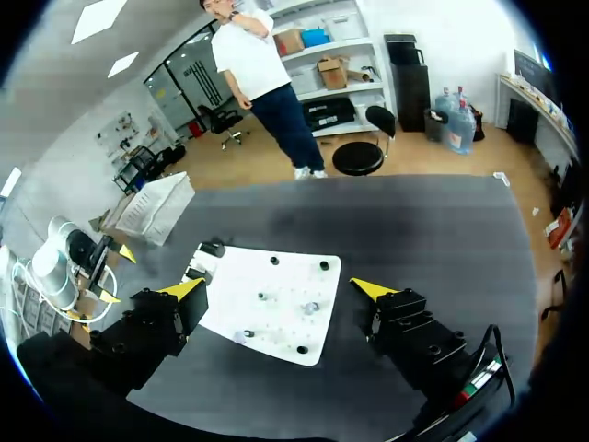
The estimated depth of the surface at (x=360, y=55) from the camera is one hundred thirty-one centimetres.
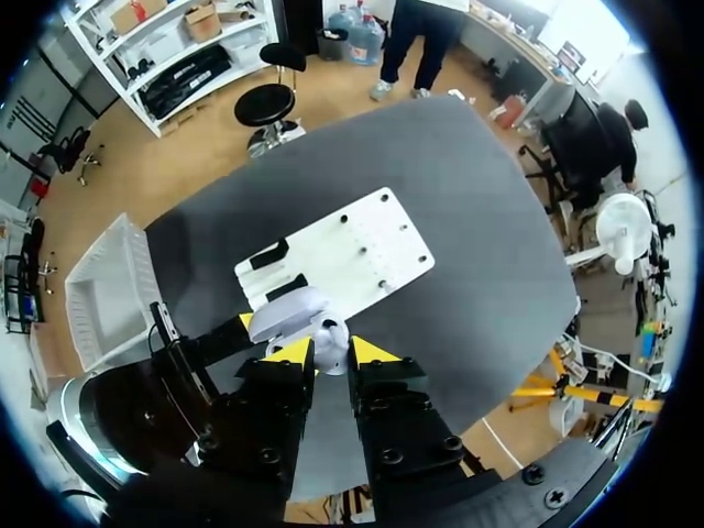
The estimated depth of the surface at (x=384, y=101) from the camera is one hundred thirty-eight centimetres.
